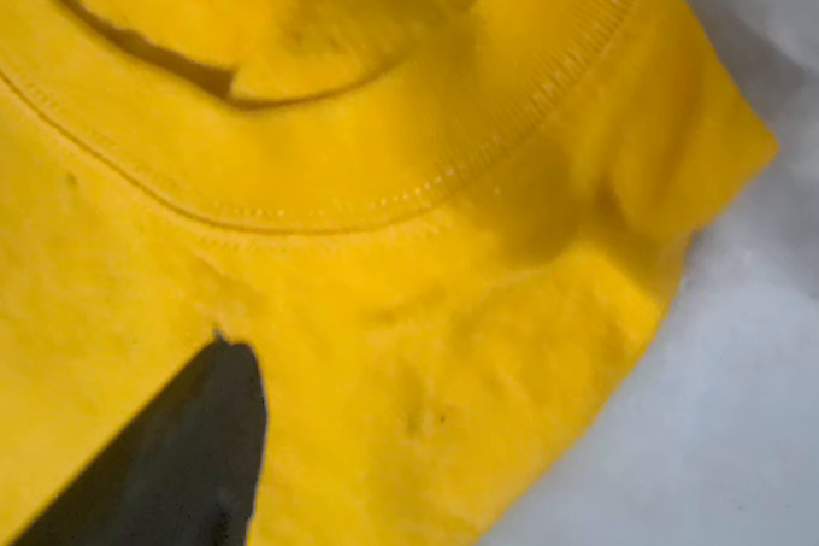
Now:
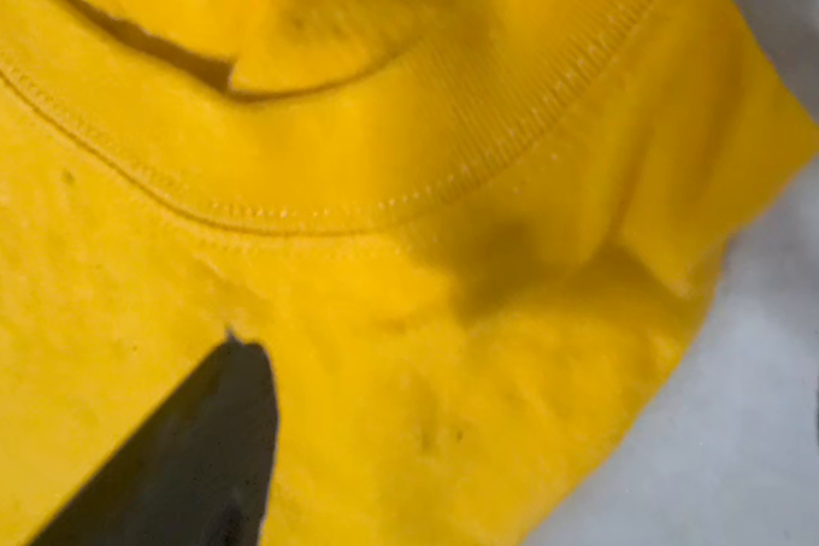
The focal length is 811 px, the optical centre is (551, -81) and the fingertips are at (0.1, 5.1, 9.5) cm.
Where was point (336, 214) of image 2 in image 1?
[331, 213]
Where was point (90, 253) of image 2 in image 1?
[92, 251]
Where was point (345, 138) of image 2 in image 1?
[340, 143]
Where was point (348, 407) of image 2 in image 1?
[339, 394]
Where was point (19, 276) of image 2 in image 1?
[21, 274]
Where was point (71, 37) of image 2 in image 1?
[77, 47]
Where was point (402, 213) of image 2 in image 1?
[393, 213]
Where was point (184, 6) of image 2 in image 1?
[188, 18]
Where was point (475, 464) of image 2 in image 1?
[456, 446]
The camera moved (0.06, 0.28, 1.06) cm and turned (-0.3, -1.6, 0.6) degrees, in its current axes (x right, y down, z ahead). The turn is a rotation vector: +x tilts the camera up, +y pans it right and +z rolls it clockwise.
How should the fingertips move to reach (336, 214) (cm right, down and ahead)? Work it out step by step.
Same point in image 1: (331, 213)
Lens distortion: small
With the camera's turn undone = (331, 213) rotated by (0.3, 1.6, -0.6) degrees = (359, 208)
Disparity in x = 359 − 336 = 23 px
Pixels from centre = 359 − 551 = -192 px
Depth = (focal length × move right − pixels from centre × move ahead) / disparity = (811 × 0.06 − (-192) × 1.06) / 23 = (48.66 − (-203.52)) / 23 = 252.18 / 23 = 11.0 cm
Right of the camera ≈ -2.9 cm
Down from the camera ≈ 3.7 cm
Offset = (right, down, depth) − fingertips = (-2.9, 3.7, 11.0) − (0.1, 5.1, 9.5) = (-3.0, -1.4, 1.5) cm
Between the fingers? no
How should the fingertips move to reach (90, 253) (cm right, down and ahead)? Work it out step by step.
Same point in image 1: (92, 251)
Lens distortion: small
With the camera's turn undone = (92, 251) rotated by (0.3, 1.6, -0.6) degrees = (126, 246)
Disparity in x = 126 − 90 = 36 px
Pixels from centre = 126 − 551 = -425 px
Depth = (focal length × move right − pixels from centre × move ahead) / disparity = (811 × 0.06 − (-425) × 1.06) / 36 = (48.66 − (-450.5)) / 36 = 499.16 / 36 = 13.9 cm
Right of the camera ≈ -7.9 cm
Down from the camera ≈ 5.3 cm
Offset = (right, down, depth) − fingertips = (-7.9, 5.3, 13.9) − (0.1, 5.1, 9.5) = (-8.0, 0.2, 4.4) cm
Between the fingers? no
